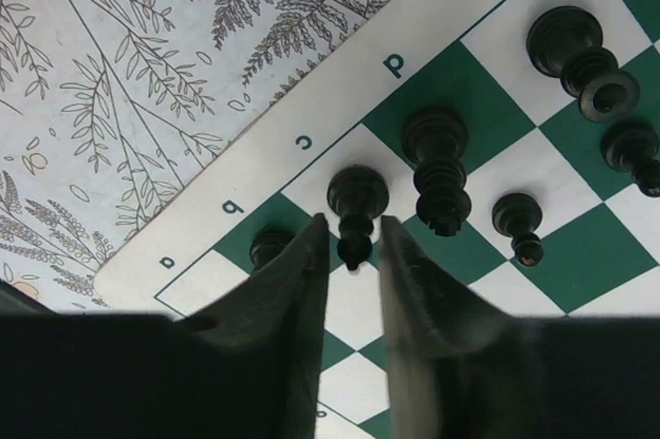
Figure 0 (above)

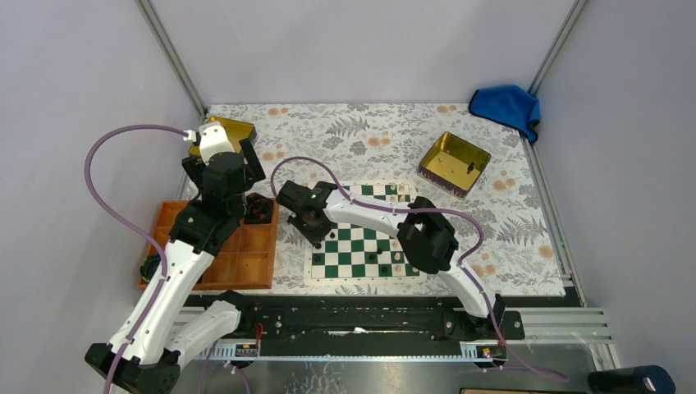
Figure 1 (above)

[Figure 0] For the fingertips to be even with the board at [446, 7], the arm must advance 3.7 centimeters.
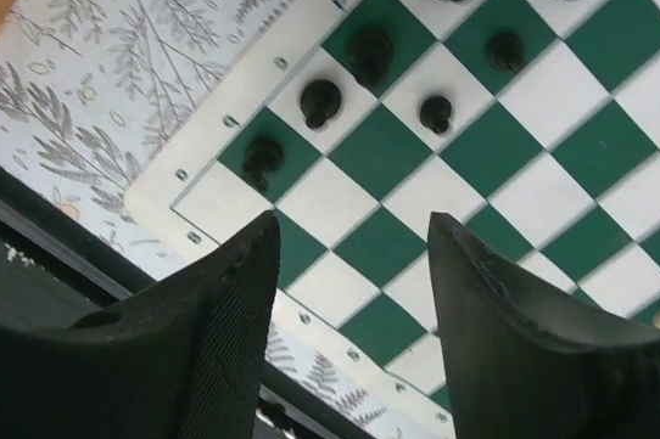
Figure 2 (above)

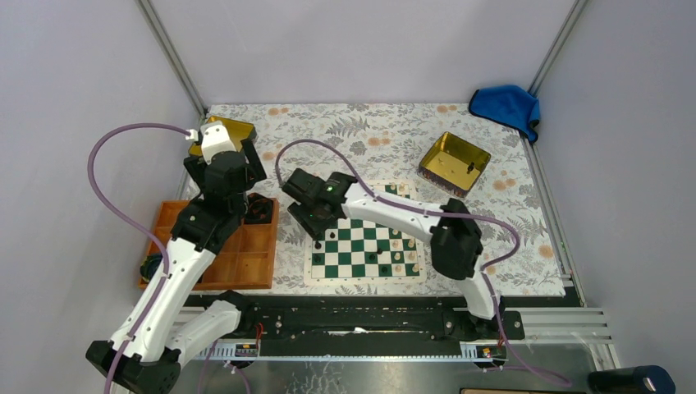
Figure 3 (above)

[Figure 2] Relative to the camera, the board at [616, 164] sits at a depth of 24.9 centimeters.
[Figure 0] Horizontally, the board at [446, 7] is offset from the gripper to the right.
